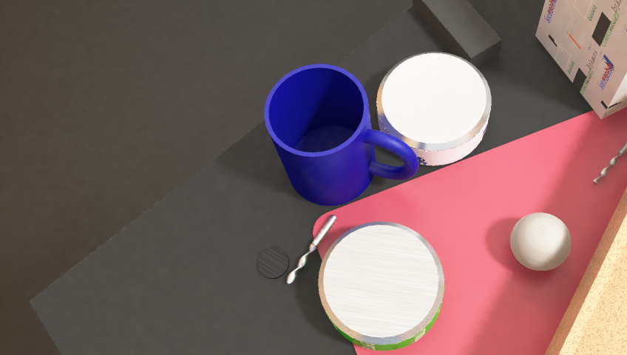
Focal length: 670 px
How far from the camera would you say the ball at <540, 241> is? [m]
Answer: Around 0.438m.
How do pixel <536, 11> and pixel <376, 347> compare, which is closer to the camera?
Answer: Pixel <376, 347>, it seems.
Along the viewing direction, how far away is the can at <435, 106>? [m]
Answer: It's roughly 0.494m from the lens.
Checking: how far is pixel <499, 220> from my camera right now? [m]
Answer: Roughly 0.487m from the viewpoint.
